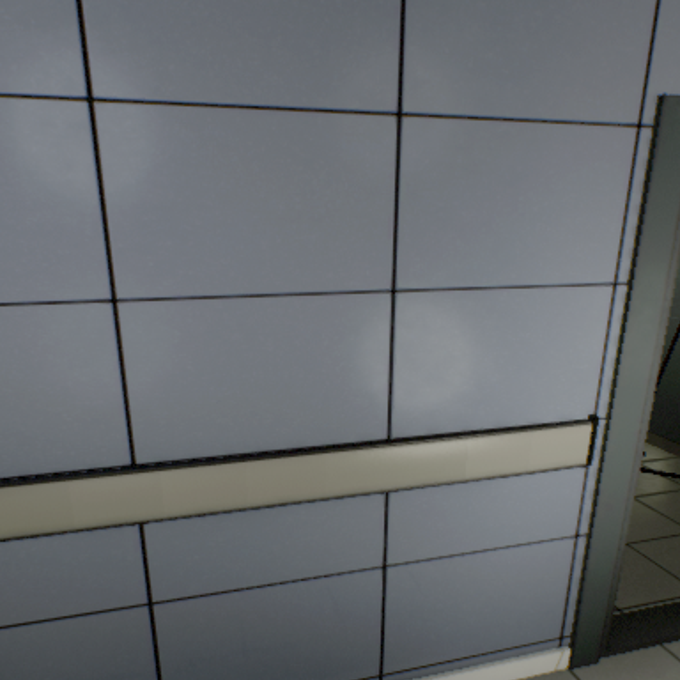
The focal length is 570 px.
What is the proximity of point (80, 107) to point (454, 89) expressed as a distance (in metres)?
1.01

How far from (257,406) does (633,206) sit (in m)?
1.40

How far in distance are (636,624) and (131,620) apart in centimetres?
228

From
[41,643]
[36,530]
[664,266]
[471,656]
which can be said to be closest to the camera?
[36,530]

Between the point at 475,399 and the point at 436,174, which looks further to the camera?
the point at 475,399

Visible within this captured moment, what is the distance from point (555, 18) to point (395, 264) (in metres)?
0.82

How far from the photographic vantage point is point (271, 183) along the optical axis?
1.62m

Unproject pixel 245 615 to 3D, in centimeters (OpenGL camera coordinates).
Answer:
(-33, -95, -184)

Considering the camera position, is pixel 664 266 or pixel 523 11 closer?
pixel 523 11

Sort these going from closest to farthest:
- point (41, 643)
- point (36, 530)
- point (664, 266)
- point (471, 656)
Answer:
point (36, 530) < point (41, 643) < point (664, 266) < point (471, 656)

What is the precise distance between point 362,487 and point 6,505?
3.44 ft

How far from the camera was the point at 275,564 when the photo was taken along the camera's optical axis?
1.83 meters

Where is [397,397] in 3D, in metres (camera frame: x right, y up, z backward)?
(0.19, -0.20, -1.86)

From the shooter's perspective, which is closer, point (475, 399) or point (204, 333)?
point (204, 333)

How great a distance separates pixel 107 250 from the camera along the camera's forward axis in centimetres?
153

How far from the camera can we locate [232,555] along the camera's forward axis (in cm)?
178

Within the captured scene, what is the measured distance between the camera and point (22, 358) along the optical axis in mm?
1504

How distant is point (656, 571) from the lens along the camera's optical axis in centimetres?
304

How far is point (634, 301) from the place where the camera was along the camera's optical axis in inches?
79.7

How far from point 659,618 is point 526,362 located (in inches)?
65.0

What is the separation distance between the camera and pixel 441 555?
2028 mm

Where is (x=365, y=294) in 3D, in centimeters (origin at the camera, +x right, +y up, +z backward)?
(7, 13, -176)

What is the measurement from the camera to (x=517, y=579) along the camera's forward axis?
216cm
